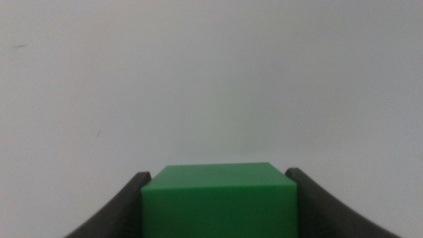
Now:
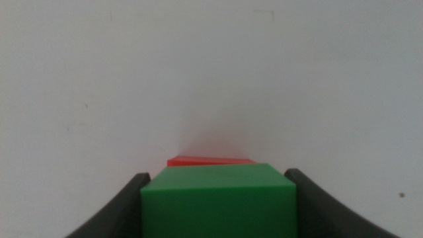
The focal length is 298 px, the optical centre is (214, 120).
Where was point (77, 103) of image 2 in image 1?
out of view
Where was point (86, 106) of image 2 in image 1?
out of view
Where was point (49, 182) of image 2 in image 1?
out of view
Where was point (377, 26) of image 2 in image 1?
out of view
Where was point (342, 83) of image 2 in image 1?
out of view
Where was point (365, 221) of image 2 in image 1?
on the gripper
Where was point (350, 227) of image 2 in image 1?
on the gripper
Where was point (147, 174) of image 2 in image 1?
on the gripper
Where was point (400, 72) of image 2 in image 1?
out of view
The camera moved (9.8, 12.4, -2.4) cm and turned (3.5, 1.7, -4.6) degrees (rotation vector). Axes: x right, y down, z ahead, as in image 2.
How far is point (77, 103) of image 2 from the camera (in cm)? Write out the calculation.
Match in image 1: out of view, so can't triangulate
Estimated depth ≈ 20.6 cm
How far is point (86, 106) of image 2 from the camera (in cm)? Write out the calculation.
Match in image 1: out of view, so can't triangulate
Estimated depth ≈ 20.5 cm
